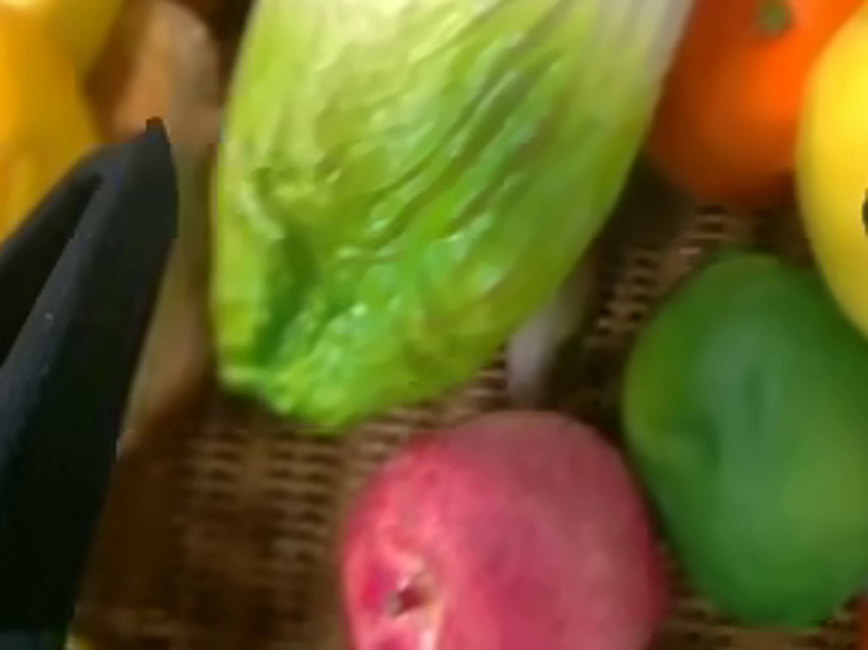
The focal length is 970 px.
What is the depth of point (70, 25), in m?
0.232
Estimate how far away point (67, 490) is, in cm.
9.7
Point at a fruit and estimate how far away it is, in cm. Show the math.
Pixel: (499, 576)
Endpoints: (341, 568), (660, 568)
Size in the image = 660 - 341 = 319 px
Actual size ≈ 6.9 cm
Depth = focal length · actual size / size in the image = 970 · 6.9 / 319 = 21.0 cm
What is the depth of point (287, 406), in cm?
21.0
